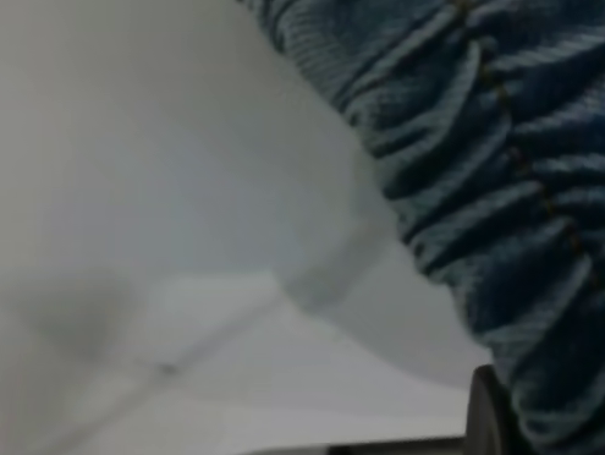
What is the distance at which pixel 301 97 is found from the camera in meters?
0.194

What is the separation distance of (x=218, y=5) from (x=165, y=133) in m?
0.034

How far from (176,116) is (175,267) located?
44 mm

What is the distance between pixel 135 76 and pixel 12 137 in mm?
33

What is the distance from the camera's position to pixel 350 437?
26.0cm

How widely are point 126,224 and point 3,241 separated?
0.102 feet

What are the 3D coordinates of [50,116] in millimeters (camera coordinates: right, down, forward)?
(-60, -26, 179)

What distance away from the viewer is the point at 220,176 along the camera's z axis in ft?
0.653

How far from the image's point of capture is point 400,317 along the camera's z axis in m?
0.240

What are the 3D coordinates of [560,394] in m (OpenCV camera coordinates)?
(0.036, 0.023, 0.105)

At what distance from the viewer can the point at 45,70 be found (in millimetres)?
174

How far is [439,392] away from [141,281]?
11.5cm

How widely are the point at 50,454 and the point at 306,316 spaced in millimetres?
89

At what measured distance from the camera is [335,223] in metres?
0.216

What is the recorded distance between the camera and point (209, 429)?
0.787ft

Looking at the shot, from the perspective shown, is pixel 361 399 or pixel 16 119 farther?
pixel 361 399

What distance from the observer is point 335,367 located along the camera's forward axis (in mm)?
242

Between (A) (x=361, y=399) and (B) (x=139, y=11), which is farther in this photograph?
(A) (x=361, y=399)

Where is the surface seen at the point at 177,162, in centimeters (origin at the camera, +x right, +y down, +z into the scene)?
(-3.2, -1.7, 19.4)

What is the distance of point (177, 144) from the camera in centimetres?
19.2
